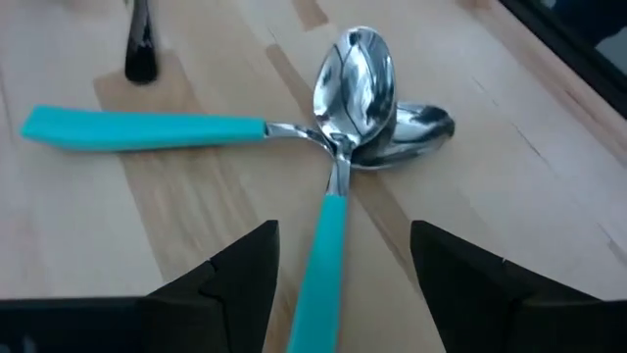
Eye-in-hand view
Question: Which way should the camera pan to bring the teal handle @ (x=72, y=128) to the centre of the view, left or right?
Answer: left

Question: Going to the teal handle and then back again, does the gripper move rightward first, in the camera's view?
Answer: no

